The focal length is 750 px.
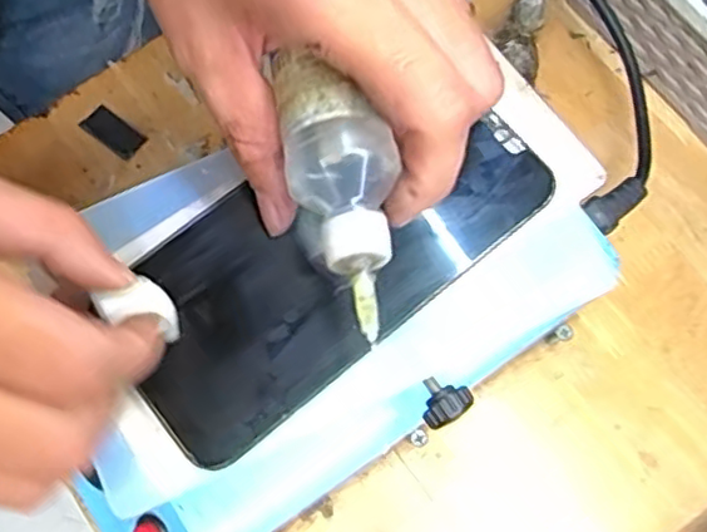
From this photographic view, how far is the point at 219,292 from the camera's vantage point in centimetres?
25.6

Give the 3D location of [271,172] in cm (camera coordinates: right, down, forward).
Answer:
(-2.7, -3.0, 24.2)

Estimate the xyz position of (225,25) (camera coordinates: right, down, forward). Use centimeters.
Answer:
(-3.8, -7.1, 22.1)

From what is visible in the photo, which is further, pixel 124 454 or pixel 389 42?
pixel 124 454

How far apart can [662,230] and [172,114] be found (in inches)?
11.04

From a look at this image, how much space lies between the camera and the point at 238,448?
0.237 metres

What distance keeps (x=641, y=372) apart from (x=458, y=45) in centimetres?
23.2

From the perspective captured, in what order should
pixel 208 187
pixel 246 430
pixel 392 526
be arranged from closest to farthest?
pixel 246 430
pixel 208 187
pixel 392 526

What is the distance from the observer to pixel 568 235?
0.872 feet

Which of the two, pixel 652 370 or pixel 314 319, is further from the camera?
pixel 652 370

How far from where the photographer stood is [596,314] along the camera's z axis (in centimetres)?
38.9

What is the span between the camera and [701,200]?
0.404 meters

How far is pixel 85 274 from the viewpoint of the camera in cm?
22.9

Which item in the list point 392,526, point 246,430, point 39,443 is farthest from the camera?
point 392,526

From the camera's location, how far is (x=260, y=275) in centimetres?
25.6

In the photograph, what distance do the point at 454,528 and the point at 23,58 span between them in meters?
0.476

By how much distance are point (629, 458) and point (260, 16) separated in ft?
0.912

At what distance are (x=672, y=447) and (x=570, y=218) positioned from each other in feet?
0.532

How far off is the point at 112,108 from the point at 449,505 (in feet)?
0.949

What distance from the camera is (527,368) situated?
1.253 ft

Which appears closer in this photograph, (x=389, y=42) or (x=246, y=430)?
(x=389, y=42)

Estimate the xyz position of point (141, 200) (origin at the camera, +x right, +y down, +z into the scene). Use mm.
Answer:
(-77, -24, 271)

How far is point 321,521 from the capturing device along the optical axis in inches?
14.25
